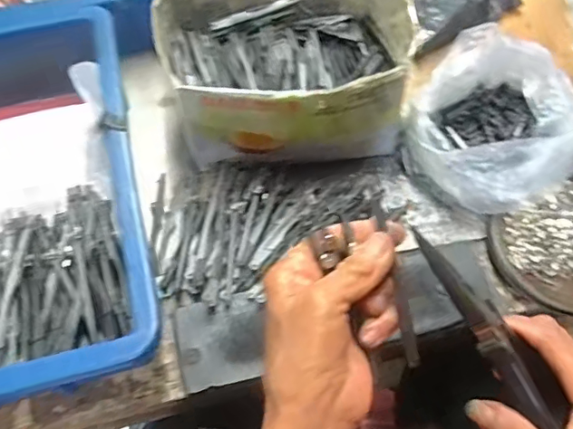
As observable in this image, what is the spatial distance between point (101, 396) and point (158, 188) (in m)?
0.160

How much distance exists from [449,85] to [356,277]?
0.209 m

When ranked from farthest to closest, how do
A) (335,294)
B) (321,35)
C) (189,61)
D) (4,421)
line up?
(321,35), (189,61), (4,421), (335,294)

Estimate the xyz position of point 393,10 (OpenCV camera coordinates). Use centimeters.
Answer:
(8.2, -15.7, 40.5)

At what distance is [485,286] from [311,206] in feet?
0.453

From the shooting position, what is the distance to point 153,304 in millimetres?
299

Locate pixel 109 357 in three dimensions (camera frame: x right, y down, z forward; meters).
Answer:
(-0.096, 0.078, 0.283)

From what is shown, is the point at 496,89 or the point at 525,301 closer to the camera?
the point at 525,301

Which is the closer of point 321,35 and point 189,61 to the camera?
point 189,61

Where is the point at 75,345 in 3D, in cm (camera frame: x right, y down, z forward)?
(-12.6, 7.9, 31.4)

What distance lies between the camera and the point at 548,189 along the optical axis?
387mm

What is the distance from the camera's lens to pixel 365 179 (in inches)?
16.52

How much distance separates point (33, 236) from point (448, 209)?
0.976ft

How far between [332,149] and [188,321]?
0.551 feet

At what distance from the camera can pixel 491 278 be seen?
14.94 inches

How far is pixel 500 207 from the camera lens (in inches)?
14.98

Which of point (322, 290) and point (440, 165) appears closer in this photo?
point (322, 290)

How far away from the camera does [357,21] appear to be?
444mm

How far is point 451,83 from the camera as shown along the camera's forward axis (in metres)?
0.395

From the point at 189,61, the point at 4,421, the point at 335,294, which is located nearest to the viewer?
the point at 335,294

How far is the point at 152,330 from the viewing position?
290 mm

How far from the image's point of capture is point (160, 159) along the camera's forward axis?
17.01 inches

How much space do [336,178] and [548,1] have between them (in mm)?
300
